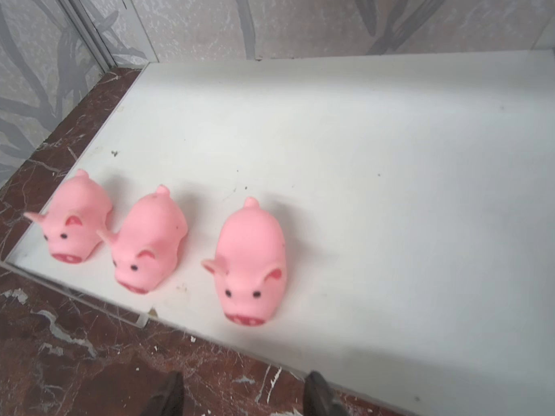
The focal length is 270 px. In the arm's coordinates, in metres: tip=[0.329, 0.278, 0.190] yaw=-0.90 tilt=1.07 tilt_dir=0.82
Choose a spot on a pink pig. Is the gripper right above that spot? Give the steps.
Pink pig: pixel (248, 267)
Where the gripper would land: (289, 405)
Error right in the picture ≈ 0.007 m, after correcting for the viewing angle (in raw pixels, the point is left of the landing spot)
Error up in the picture ≈ 0.036 m
Picture right, in the arm's axes = (cos(yaw), sin(yaw)) = (cos(-0.90), sin(-0.90)) = (0.622, -0.783)
Picture up, in the arm's axes = (-sin(yaw), cos(yaw)) = (0.783, 0.622)
Move = error right · picture right + error up · picture up = 0.007 · (0.622, -0.783) + 0.036 · (0.783, 0.622) = (0.033, 0.017) m
Goal = tip + move = (0.329, 0.278) + (0.033, 0.017) = (0.362, 0.295) m
Length of the move = √(0.033² + 0.017²) = 0.037 m
Lined up (within 0.02 m)? 0.037 ≥ 0.02, so no
